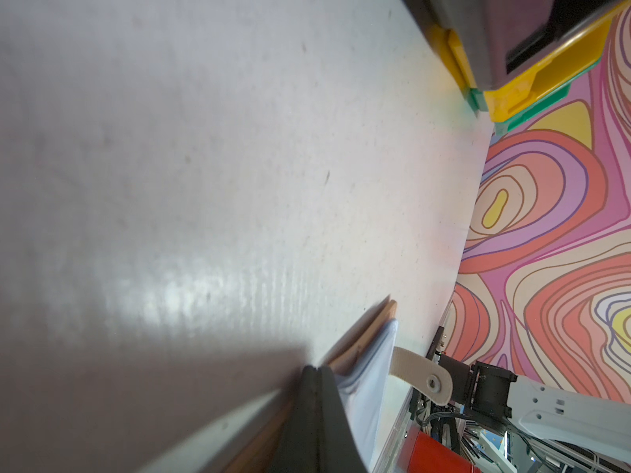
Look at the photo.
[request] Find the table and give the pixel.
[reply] (180, 295)
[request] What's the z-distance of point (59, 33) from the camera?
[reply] 2.9 cm
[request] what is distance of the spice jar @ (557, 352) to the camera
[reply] I'd need a view that shows the spice jar, and this one doesn't.
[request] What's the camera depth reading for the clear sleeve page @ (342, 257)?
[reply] I'd need a view that shows the clear sleeve page, and this one doesn't.
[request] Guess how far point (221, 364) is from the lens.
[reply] 6.2 cm
